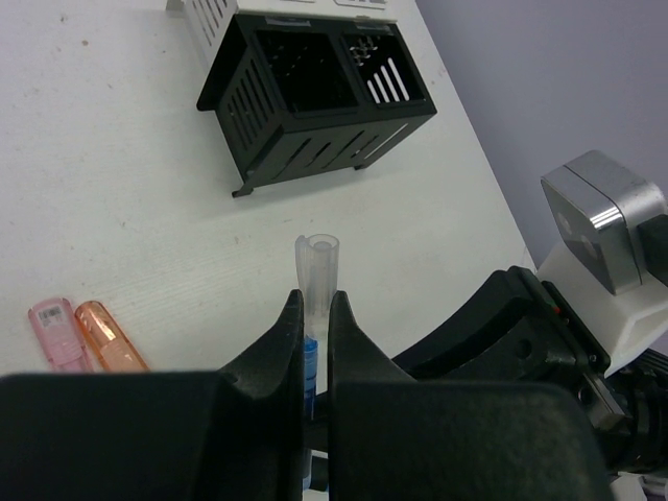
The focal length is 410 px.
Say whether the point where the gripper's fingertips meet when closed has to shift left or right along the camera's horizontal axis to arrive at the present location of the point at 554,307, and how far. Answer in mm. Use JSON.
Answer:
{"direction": "right", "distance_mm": 97}

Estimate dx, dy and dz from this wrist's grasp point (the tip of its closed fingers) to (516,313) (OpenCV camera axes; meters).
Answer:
(0.083, 0.001, 0.024)

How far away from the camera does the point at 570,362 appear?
0.14 metres

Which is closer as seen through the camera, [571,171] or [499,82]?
[571,171]

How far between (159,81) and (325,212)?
21.8 cm

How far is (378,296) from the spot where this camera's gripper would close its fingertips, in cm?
33.3

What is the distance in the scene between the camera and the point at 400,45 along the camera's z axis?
0.42 m

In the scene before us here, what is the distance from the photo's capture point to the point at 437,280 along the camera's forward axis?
1.759 ft

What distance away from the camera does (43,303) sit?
29.8 cm

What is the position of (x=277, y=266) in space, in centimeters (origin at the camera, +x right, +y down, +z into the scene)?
(-6.5, 1.3, 42.0)

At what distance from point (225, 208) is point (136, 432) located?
39.4 centimetres

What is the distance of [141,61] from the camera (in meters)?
0.41

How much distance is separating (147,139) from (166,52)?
0.11 metres

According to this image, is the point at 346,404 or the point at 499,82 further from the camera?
the point at 499,82

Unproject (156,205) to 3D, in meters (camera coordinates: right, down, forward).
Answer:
(-0.170, -0.045, 0.373)

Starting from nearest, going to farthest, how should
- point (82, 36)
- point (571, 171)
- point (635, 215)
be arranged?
point (635, 215)
point (571, 171)
point (82, 36)

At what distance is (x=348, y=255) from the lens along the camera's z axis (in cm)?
47.1

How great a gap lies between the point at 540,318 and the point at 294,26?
313 mm

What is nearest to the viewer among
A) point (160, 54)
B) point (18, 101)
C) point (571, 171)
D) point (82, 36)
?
point (571, 171)

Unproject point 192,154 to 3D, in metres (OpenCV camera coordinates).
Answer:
(-0.148, -0.099, 0.406)

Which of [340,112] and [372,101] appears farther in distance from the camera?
[372,101]

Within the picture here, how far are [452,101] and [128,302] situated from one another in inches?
22.59

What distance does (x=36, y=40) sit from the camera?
1.177ft

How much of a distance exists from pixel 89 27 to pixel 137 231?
0.21 metres

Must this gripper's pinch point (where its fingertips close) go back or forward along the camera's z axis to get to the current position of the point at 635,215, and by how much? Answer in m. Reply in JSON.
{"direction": "back", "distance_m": 0.021}

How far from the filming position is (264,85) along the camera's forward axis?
1.047 feet

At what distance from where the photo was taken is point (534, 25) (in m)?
0.61
